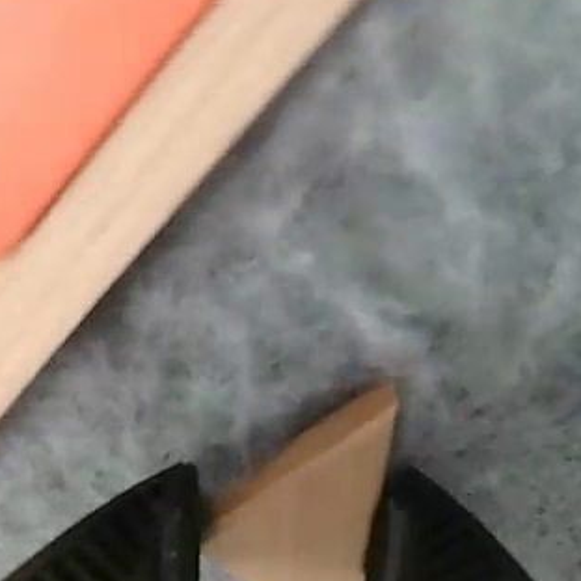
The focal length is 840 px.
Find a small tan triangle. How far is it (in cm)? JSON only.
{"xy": [315, 462], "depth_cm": 10.8}
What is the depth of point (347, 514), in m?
0.11
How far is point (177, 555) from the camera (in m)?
0.11
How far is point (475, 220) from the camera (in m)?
0.10
